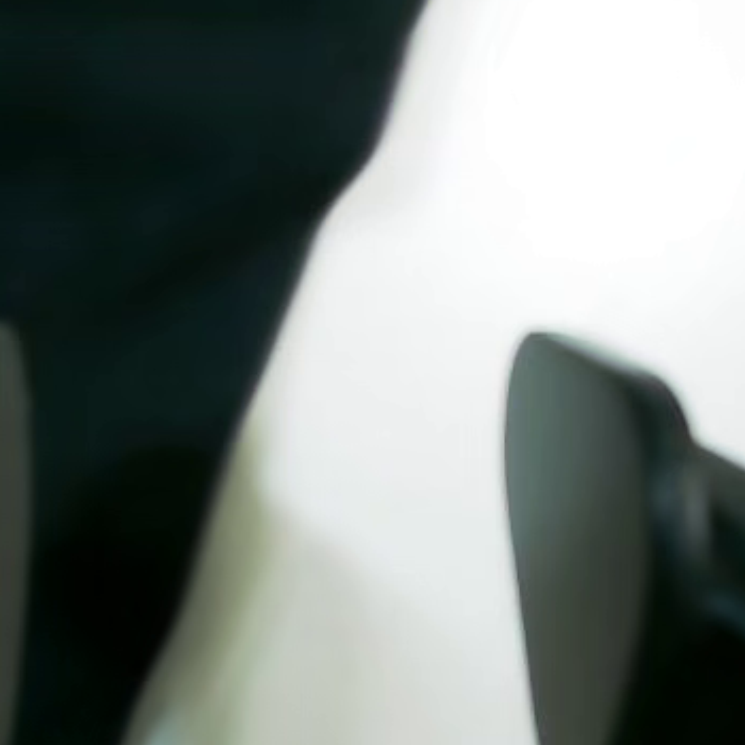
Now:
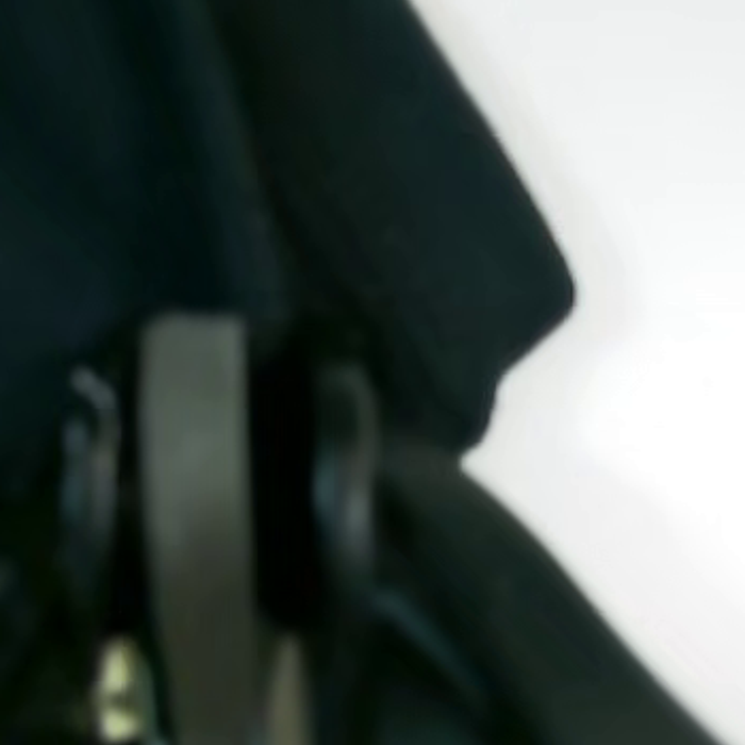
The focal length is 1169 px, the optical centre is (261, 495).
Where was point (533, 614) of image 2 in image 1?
on the gripper
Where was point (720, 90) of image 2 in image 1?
out of view
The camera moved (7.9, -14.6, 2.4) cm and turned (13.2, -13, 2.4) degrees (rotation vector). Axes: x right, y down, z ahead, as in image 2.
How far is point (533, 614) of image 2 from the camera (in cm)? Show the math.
In image 1: it moves with the camera, so can't triangulate
Estimated depth ≈ 8.0 cm
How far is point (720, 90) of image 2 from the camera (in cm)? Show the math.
In image 1: out of view, so can't triangulate
Estimated depth ≈ 11.9 cm
